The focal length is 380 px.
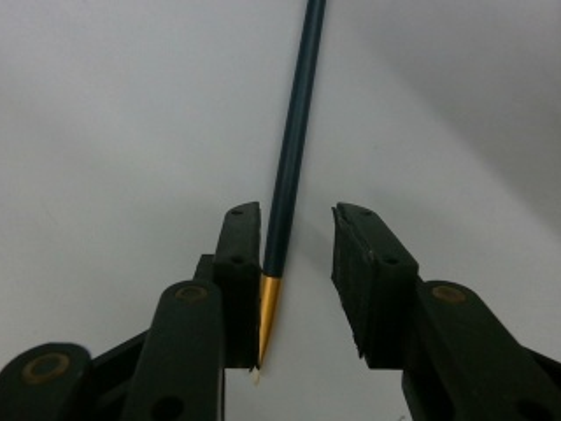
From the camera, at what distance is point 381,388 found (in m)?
0.148

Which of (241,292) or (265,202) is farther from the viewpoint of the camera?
(265,202)

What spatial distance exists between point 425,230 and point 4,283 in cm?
15.8

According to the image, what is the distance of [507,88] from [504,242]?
0.053 m

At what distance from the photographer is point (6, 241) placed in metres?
0.138

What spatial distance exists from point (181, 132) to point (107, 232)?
46mm

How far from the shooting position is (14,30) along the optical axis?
0.408 feet

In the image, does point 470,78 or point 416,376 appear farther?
point 470,78

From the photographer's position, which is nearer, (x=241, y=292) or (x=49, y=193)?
(x=241, y=292)

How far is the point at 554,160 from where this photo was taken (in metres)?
0.132

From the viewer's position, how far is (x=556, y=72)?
0.127m

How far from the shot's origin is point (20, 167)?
133mm

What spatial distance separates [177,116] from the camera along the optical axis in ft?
0.426

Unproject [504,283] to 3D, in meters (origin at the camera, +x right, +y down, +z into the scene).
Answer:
(0.081, 0.026, 0.140)

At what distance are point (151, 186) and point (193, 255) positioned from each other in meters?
0.029

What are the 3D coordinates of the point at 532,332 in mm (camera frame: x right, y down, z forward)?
(93, 45, 144)

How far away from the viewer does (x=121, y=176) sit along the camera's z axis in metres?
0.134
